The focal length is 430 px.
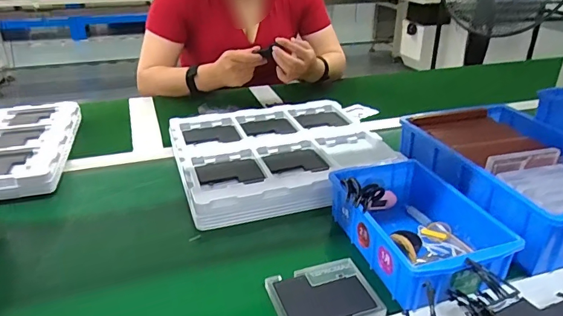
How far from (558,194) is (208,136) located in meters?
0.494

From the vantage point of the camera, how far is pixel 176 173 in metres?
0.648

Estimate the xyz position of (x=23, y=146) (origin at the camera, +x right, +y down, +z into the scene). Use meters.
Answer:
(-0.411, -0.019, 0.689)

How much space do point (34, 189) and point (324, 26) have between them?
0.789 m

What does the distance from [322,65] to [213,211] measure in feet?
1.771

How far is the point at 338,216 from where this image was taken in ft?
1.802

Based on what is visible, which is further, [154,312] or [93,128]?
[93,128]

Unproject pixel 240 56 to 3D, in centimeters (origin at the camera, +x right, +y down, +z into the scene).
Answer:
(-8.0, -19.9, 85.0)

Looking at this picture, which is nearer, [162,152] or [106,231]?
[106,231]

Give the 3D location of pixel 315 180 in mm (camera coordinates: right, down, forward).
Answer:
(45, 30, 584)

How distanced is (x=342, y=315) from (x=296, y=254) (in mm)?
181

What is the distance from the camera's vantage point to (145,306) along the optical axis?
565 mm

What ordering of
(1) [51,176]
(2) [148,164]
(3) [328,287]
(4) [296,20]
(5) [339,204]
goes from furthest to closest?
(4) [296,20], (2) [148,164], (1) [51,176], (5) [339,204], (3) [328,287]

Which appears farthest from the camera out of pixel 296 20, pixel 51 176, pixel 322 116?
pixel 296 20

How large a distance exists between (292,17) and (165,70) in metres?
0.346

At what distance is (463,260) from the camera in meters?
0.402

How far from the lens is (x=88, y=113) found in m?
0.886

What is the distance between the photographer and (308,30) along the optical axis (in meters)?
1.110

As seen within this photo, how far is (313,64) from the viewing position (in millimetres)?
910

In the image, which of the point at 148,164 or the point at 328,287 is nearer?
the point at 328,287

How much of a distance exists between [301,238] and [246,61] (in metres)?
0.413

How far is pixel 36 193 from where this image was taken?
0.596 metres

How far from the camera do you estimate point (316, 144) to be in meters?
0.681
